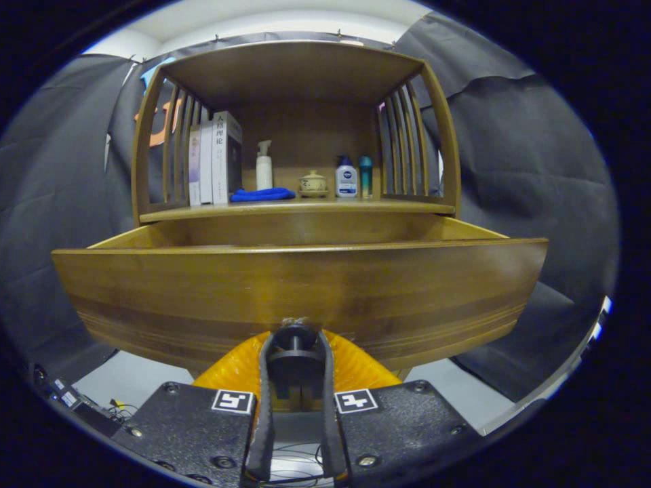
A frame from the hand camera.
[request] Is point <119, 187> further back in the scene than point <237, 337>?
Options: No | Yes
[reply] Yes
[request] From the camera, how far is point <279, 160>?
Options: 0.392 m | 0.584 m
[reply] 0.584 m
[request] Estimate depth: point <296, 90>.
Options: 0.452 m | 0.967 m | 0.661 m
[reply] 0.452 m
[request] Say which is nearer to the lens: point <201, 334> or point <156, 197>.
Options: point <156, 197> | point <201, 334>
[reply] point <201, 334>
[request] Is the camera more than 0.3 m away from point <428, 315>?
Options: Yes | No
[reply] No
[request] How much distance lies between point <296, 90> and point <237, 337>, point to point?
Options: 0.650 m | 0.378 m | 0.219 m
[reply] 0.650 m
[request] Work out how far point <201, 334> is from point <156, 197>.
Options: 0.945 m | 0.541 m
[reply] 0.945 m
